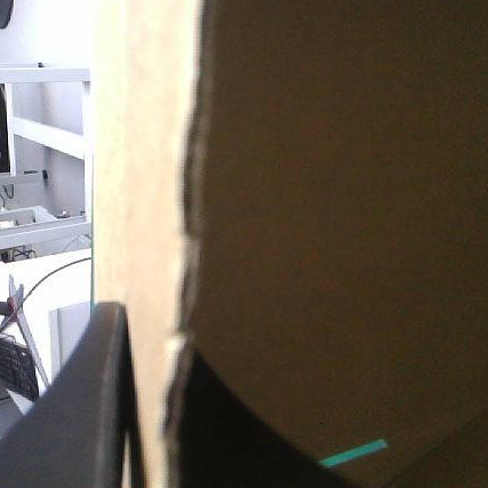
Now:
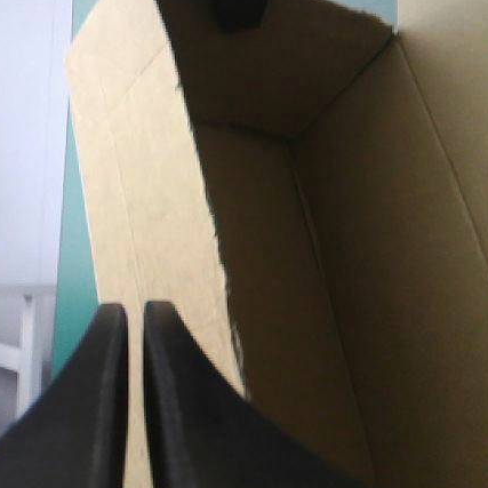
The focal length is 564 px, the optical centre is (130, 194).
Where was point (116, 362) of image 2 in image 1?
on the gripper
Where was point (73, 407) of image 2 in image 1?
on the gripper
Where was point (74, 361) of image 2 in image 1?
on the gripper
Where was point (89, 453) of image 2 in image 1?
on the gripper
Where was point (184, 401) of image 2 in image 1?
on the gripper
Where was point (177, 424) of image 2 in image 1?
on the gripper
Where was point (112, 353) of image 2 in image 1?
on the gripper
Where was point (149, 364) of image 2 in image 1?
on the gripper
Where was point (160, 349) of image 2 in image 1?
on the gripper
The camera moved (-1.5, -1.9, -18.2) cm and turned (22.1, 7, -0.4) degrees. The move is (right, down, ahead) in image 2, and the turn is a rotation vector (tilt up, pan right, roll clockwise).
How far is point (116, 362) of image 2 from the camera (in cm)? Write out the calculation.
In image 1: it moves with the camera, so can't triangulate
Depth by eye ≈ 9.1 cm
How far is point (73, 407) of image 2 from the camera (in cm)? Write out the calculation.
In image 1: it moves with the camera, so can't triangulate
Depth by eye ≈ 7.8 cm
